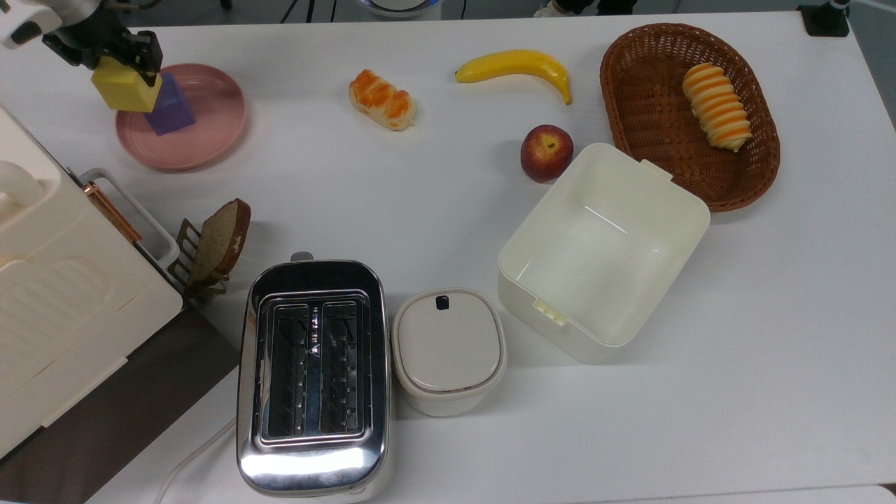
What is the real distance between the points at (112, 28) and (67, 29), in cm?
5.2
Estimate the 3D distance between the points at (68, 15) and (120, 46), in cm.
10.0
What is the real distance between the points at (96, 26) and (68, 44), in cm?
4.9
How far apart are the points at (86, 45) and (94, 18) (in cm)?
4.1
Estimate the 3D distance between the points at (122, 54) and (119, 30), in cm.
4.3
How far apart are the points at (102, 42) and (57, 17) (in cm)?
7.0
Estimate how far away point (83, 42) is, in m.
0.747
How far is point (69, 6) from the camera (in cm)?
68.6
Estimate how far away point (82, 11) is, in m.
0.702
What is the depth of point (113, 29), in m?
0.765
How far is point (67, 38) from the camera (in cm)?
73.9
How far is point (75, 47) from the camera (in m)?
0.756
